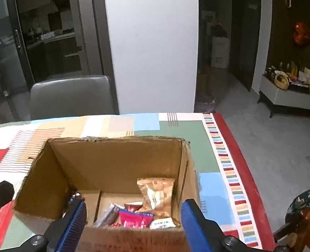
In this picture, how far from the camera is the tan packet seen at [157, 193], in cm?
31.6 cm.

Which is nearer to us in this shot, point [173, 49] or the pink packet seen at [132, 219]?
The pink packet seen at [132, 219] is closer.

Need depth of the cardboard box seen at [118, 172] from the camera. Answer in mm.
About 329 mm.

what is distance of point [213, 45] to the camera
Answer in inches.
Maybe 120.3 in.

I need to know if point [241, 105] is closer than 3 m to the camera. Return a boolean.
True

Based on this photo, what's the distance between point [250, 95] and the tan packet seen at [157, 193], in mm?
~2582 mm

